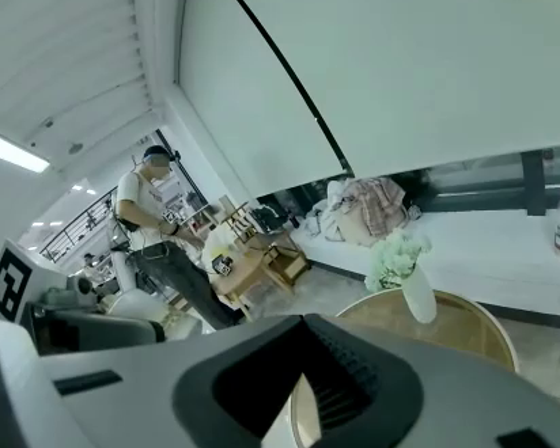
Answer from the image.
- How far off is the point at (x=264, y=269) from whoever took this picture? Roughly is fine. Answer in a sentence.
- The estimated depth of the point at (x=264, y=269) from the camera is 1.7 m.
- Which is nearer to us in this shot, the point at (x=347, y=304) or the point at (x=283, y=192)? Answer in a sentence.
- Looking at the point at (x=347, y=304) and the point at (x=283, y=192), what sits nearer the lens is the point at (x=347, y=304).
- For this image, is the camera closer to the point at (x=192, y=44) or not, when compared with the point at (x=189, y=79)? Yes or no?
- yes
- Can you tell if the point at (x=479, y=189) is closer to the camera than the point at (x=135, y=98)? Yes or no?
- yes
